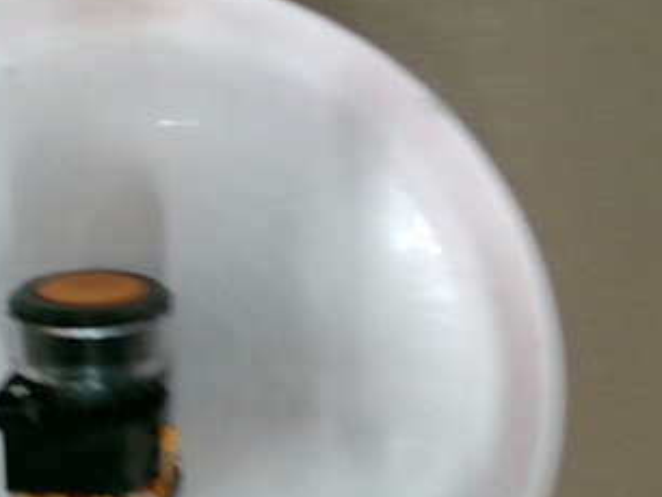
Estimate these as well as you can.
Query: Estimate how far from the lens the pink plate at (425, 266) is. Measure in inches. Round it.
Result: 7 in
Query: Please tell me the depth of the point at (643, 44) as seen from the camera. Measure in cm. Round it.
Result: 19 cm
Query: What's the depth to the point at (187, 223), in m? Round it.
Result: 0.19 m
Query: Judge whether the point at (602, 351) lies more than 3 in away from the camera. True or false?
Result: true
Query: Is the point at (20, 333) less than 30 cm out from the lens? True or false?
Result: true
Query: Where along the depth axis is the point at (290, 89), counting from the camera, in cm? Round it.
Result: 18 cm
